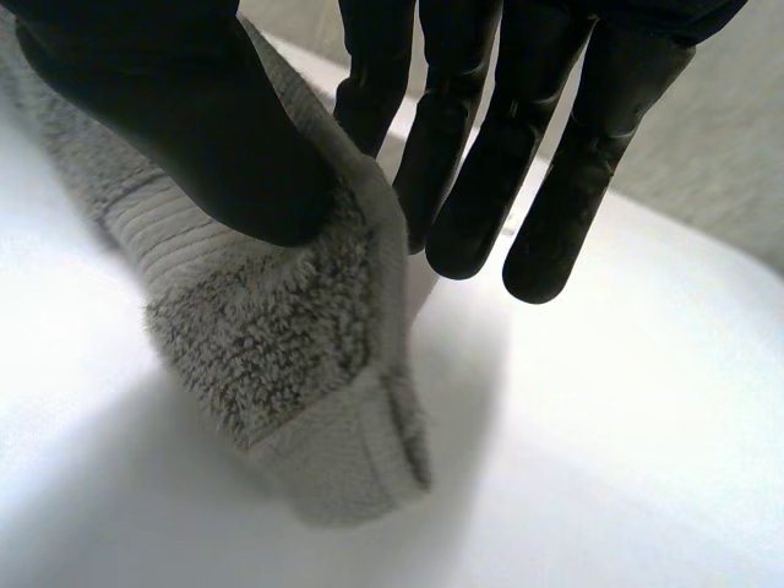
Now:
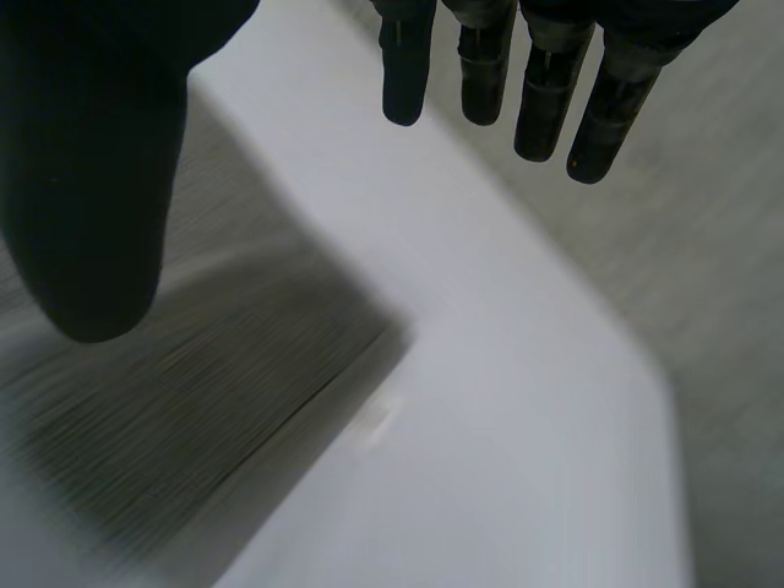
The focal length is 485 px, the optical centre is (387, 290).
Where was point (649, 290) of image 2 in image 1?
[707, 183]
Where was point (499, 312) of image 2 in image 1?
[586, 250]
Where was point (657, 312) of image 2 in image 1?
[724, 202]
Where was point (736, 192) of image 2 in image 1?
[756, 51]
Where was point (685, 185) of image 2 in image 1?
[700, 67]
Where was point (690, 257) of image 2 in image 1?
[734, 134]
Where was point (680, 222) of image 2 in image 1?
[710, 104]
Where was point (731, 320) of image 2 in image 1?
out of view
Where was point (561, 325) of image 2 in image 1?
[644, 244]
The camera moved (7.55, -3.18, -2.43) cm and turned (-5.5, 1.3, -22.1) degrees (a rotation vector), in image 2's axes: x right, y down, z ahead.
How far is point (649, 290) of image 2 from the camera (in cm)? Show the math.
Same point in image 1: (707, 183)
Lens distortion: small
Corrected for the turn = (707, 183) rotated by (5.5, -1.3, 22.1) degrees = (721, 264)
Shift in x = 721 - 649 = 72 px
Pixels from centre = 721 - 387 = 334 px
Depth = (focal length * move right - pixels from centre * move ahead) / shift = (485 * 7.55 - 334 * (-2.43)) / 72 = (3661.75 - (-811.62)) / 72 = 4473.37 / 72 = 62.1 cm
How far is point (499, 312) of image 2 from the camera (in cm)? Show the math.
Same point in image 1: (586, 250)
Lens distortion: small
Corrected for the turn = (586, 250) rotated by (5.5, -1.3, 22.1) degrees = (584, 280)
Shift in x = 584 - 499 = 85 px
Pixels from centre = 584 - 387 = 197 px
Depth = (focal length * move right - pixels from centre * move ahead) / shift = (485 * 7.55 - 197 * (-2.43)) / 85 = (3661.75 - (-478.71)) / 85 = 4140.46 / 85 = 48.7 cm
